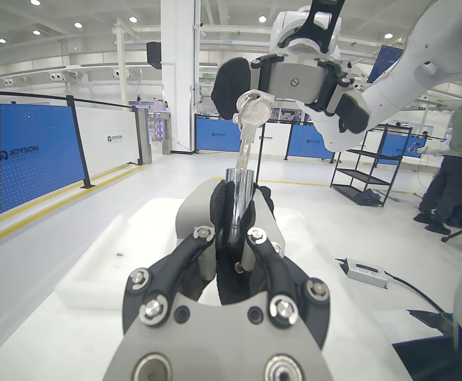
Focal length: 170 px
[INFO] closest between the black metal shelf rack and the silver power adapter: the silver power adapter
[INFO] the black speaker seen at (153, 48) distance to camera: 422 centimetres
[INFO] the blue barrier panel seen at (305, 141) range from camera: 486 centimetres
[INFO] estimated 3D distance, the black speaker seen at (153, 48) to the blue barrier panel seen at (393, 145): 636 centimetres
